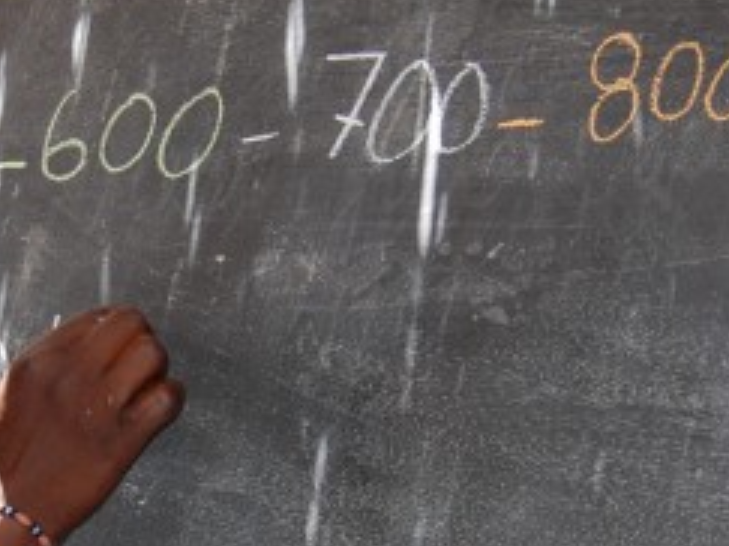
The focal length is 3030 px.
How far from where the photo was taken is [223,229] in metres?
2.58

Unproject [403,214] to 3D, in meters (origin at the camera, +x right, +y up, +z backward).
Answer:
(0.03, 0.05, -2.48)

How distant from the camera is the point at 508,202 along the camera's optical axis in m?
2.42

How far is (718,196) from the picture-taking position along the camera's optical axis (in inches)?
90.7

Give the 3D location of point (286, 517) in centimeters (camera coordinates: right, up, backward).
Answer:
(-6, -20, -248)

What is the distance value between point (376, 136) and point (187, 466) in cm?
32

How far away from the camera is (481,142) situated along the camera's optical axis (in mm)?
2450

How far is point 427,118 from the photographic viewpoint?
249 cm

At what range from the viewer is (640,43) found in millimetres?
2384

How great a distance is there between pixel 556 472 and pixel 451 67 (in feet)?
1.18

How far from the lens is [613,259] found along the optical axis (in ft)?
7.70

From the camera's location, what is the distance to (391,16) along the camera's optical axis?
2.54 m

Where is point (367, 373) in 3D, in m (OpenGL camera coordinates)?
(0.00, -0.08, -2.47)

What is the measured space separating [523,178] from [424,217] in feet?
0.31

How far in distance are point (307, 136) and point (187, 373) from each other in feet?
0.74

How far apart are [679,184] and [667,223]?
0.03m

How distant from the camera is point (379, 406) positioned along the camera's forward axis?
8.04ft

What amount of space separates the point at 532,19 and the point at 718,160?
224 mm

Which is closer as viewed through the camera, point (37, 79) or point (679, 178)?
point (679, 178)
